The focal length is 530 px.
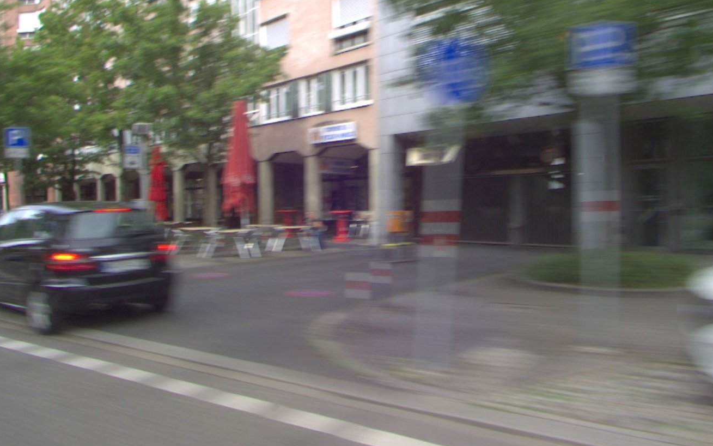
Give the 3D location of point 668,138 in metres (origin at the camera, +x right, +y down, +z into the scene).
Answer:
(8.57, -2.24, 14.67)

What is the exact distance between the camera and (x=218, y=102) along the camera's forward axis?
1791cm

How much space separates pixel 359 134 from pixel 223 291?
11.2m

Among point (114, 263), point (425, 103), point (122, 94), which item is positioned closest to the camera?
point (114, 263)

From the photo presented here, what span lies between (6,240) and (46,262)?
4.76ft

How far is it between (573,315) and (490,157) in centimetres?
1679

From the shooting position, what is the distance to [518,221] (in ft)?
59.7

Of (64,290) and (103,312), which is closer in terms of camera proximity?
(64,290)

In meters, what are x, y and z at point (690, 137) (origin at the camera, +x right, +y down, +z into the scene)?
(9.14, -2.26, 14.59)

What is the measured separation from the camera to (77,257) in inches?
256

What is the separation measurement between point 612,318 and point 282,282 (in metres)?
6.04

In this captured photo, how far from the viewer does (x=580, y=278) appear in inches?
353

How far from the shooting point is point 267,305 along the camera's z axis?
8340 millimetres

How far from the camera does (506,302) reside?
8295 millimetres

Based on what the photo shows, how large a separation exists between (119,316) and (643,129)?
1550 centimetres

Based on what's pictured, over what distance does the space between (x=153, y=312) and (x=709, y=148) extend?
17.0 m

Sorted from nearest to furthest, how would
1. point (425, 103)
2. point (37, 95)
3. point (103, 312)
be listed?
point (103, 312) → point (37, 95) → point (425, 103)

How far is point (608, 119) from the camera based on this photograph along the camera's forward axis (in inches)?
378

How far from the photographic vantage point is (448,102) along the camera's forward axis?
474 cm

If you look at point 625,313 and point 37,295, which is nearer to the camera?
point 37,295

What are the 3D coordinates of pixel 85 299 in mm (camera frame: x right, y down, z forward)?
(-3302, 894, 6526)

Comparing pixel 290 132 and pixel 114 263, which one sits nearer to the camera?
pixel 114 263

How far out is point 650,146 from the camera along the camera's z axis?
17.0m
